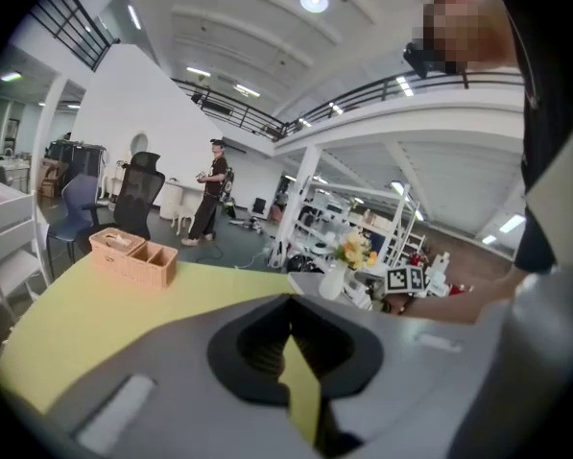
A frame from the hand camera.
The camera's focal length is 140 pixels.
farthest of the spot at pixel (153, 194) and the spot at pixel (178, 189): The spot at pixel (178, 189).
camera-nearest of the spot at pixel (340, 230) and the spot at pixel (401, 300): The spot at pixel (401, 300).
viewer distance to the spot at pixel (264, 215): 6.44 m.
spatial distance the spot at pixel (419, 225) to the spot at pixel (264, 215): 7.01 m.
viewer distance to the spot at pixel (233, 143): 4.61 m.
